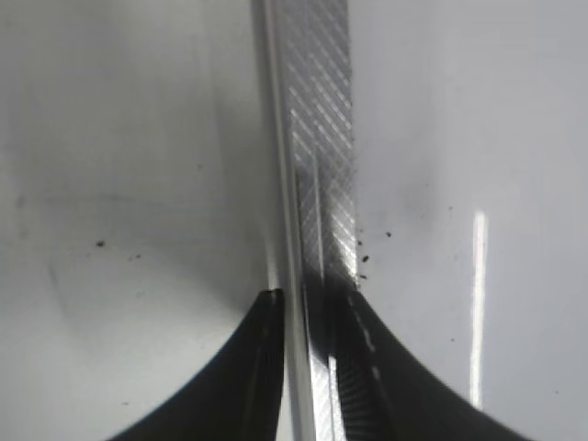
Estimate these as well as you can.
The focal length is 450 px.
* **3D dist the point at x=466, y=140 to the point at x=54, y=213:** 4.2 in
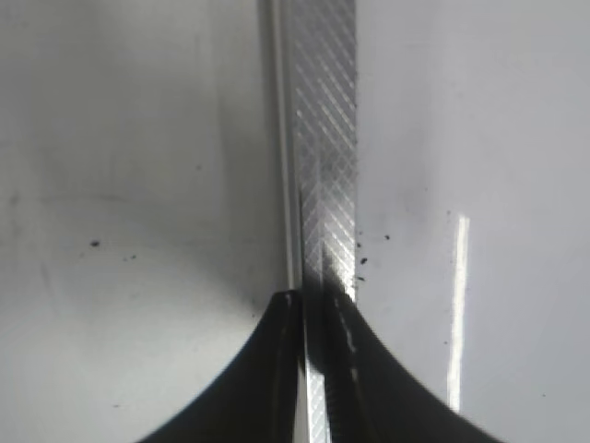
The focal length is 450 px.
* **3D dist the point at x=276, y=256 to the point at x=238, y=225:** 0.5 in
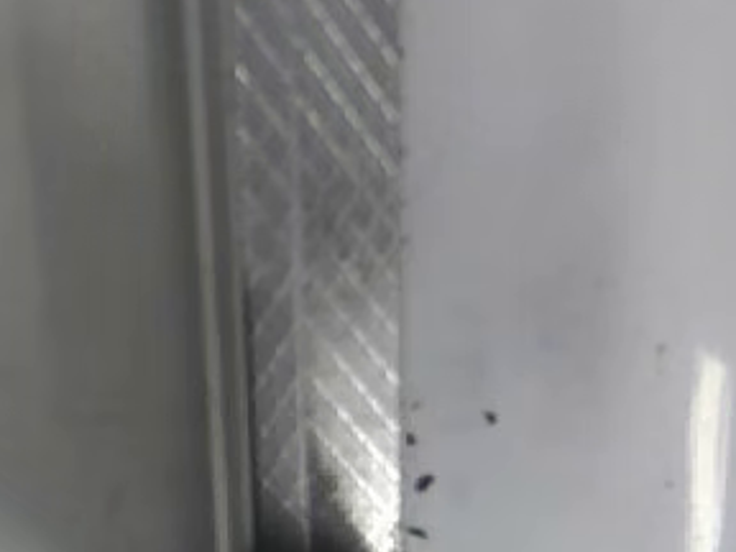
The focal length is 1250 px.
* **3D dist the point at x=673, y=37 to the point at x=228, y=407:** 2.2 in
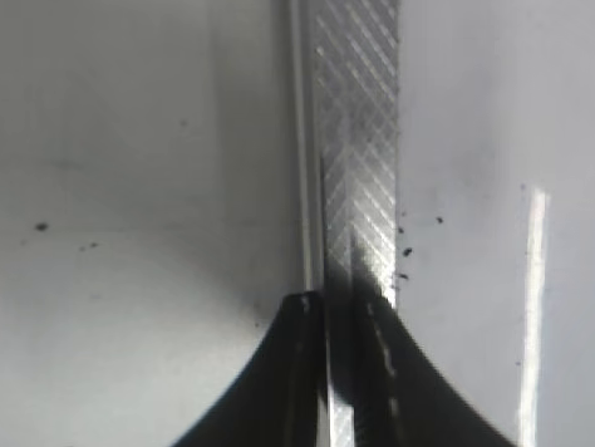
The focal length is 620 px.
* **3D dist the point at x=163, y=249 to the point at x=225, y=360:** 1.1 in
